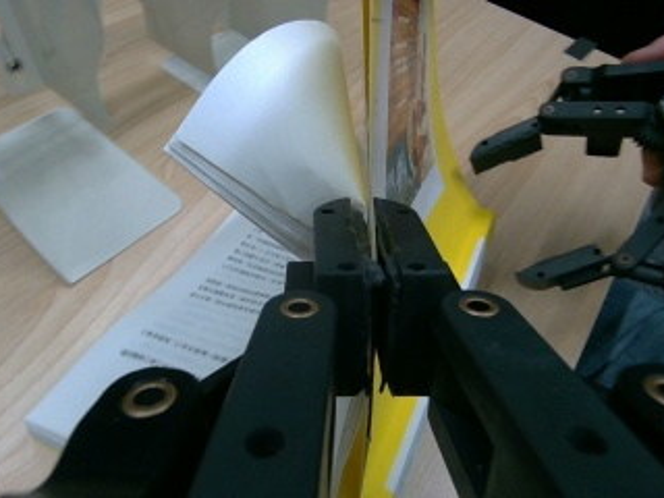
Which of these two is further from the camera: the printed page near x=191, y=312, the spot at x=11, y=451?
Looks like the printed page near x=191, y=312.
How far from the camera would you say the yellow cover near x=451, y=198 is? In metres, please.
It's 0.253 metres away.
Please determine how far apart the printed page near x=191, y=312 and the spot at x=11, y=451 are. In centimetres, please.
10.0 centimetres
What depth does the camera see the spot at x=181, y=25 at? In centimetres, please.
About 33.4 centimetres from the camera.
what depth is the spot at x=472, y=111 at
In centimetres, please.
Its depth is about 38.8 centimetres.
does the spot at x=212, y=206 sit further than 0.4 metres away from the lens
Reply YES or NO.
NO.
